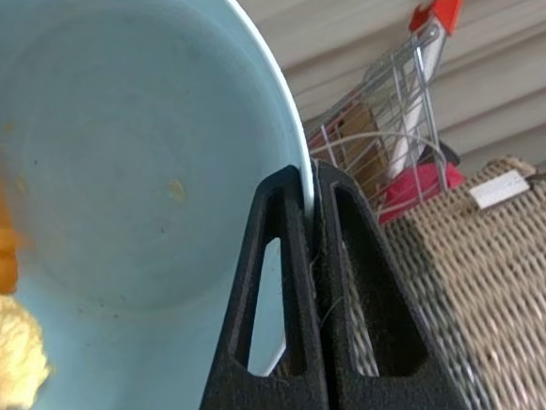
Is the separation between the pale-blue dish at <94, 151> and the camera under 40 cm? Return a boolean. true
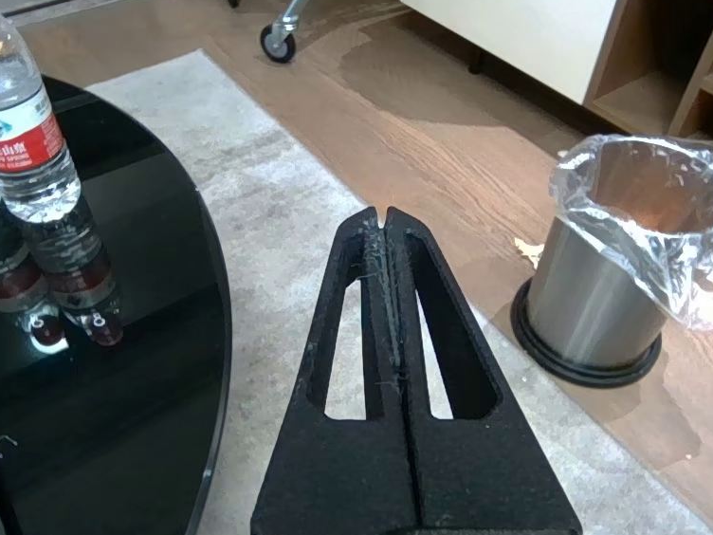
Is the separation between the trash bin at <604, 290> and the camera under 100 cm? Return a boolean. true
